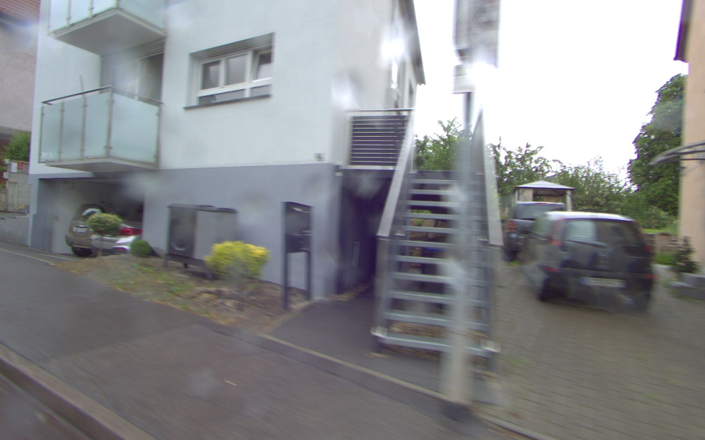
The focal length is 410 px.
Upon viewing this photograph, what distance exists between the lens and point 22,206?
13.6 meters

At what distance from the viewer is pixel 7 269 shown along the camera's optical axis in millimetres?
6137

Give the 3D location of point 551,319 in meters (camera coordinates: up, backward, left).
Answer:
(-1.37, -5.91, -2.85)

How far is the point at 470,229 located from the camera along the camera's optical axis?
300cm

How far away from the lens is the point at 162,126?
335 inches

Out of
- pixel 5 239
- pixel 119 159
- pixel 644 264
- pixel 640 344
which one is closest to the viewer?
pixel 640 344

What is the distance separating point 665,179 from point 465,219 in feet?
123

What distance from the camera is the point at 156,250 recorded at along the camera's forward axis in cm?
838

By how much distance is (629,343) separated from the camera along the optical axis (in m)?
5.03

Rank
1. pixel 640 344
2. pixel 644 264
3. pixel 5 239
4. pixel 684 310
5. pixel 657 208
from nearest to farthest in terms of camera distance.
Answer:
1. pixel 640 344
2. pixel 644 264
3. pixel 684 310
4. pixel 5 239
5. pixel 657 208

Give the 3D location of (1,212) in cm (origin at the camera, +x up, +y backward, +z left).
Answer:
(22, -1310, 1144)

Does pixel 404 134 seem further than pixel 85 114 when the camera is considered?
No

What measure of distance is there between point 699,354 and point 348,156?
551 cm

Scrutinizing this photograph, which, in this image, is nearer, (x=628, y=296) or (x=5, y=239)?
(x=628, y=296)

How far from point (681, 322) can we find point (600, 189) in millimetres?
31959

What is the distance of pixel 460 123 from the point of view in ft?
9.90

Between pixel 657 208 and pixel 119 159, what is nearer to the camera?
pixel 119 159

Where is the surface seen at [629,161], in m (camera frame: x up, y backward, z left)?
(5.05, -37.16, -24.77)

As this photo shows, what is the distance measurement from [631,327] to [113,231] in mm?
8277

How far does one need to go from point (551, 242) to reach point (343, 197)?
344 centimetres

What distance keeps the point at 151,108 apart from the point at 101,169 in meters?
1.95

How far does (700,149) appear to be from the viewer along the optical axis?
8094 millimetres

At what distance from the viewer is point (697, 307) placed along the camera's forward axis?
671 cm
